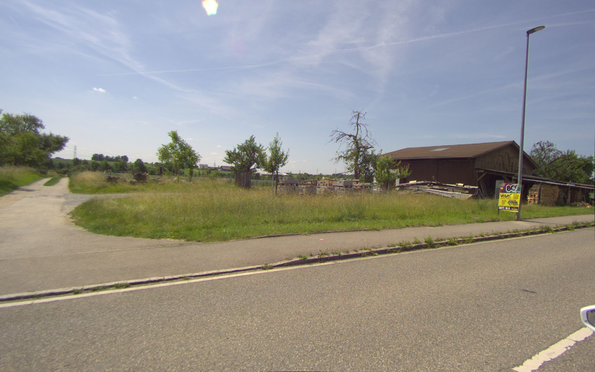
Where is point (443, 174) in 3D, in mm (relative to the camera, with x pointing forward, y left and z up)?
(34434, -16279, 1528)

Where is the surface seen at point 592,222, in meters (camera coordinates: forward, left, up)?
(14.31, -13.70, -1.54)

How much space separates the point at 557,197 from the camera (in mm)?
29717

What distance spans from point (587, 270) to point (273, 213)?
7.40 meters

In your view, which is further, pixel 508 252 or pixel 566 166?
pixel 566 166

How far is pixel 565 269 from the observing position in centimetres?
580

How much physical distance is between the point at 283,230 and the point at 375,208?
4.82 m

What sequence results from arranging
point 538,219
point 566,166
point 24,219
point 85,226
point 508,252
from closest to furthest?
point 508,252 < point 85,226 < point 24,219 < point 538,219 < point 566,166

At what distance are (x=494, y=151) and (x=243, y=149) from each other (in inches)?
1099

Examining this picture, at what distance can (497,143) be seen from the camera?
1335 inches

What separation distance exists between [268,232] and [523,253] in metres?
5.95

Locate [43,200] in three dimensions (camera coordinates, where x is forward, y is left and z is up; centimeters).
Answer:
(1524, 1279, -57)

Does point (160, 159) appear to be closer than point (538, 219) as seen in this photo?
No

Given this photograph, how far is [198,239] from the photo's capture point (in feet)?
22.6

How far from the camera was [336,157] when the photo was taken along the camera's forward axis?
2703 cm

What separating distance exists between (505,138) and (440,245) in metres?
35.8

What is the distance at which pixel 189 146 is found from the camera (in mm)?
31002

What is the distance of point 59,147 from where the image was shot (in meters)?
58.2

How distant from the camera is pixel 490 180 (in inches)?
1340

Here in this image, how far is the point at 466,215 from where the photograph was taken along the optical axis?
12559mm

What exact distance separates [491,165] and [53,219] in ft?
126

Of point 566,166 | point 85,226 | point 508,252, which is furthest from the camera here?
point 566,166

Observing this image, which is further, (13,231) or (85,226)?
(85,226)
